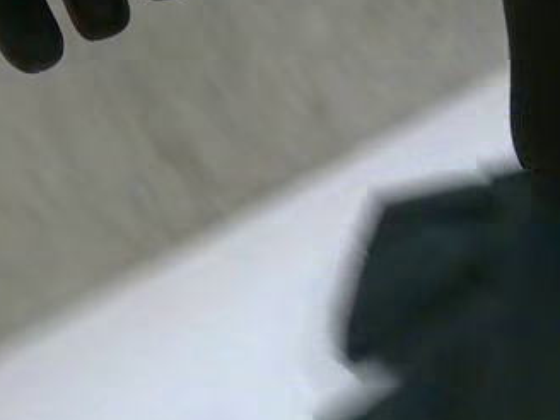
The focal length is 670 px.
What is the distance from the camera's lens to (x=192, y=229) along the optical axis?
740 millimetres

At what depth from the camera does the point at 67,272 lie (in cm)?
68.6

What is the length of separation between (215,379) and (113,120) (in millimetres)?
330

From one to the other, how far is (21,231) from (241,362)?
30.9 cm

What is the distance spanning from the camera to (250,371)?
0.456m

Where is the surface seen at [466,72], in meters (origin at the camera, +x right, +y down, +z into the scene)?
(0.248, -0.183, 0.883)

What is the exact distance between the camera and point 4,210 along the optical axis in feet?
2.129

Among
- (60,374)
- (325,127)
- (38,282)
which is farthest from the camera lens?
(325,127)

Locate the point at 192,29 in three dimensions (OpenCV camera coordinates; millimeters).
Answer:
(-95, -194, 707)

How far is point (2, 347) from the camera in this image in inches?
26.27

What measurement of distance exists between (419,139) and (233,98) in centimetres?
22.2

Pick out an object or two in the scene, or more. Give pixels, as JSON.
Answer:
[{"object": "garment", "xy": [531, 415]}]

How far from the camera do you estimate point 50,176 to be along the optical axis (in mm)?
663

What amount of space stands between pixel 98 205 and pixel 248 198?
170 millimetres

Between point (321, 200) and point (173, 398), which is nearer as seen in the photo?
point (173, 398)

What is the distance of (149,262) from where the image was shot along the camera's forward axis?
724mm

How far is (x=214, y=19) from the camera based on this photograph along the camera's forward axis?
2.352 ft

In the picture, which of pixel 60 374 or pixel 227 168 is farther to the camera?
pixel 227 168
